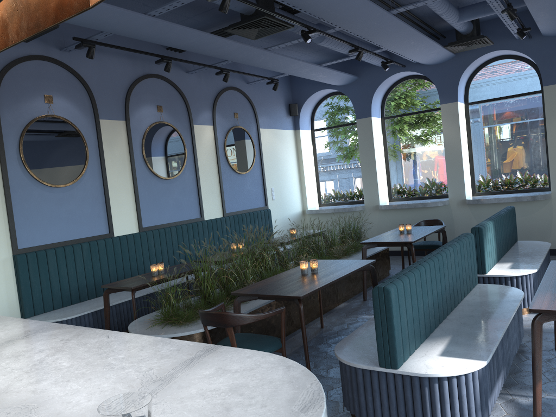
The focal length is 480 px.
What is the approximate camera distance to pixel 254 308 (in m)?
4.57

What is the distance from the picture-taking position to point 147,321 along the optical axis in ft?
14.0

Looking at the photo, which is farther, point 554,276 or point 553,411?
point 554,276

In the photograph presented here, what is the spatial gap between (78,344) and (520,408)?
279cm

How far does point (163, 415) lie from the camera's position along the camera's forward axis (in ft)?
3.80

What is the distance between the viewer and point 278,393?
121cm

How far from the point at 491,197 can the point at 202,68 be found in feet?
17.0

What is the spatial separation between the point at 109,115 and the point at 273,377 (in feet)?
18.8

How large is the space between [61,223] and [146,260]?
130cm

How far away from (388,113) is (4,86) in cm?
671

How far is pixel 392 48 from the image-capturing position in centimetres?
705

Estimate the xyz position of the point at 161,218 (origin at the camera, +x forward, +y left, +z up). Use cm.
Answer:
(698, 169, -14)

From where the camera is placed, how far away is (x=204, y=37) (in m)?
5.73

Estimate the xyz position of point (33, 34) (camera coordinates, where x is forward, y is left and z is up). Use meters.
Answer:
(1.60, 0.81, 0.58)

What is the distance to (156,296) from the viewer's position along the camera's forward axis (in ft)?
20.0

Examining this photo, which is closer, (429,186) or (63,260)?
(63,260)

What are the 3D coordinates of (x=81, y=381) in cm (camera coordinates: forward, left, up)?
(143, 59, -51)

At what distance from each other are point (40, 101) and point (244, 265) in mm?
3030

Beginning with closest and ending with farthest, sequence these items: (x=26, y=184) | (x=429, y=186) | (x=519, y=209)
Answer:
(x=26, y=184), (x=519, y=209), (x=429, y=186)

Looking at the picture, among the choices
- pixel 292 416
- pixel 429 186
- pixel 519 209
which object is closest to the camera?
pixel 292 416

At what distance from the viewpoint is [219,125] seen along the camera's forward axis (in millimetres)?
8139

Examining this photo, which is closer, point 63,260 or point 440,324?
point 440,324

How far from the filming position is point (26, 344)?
6.19 feet
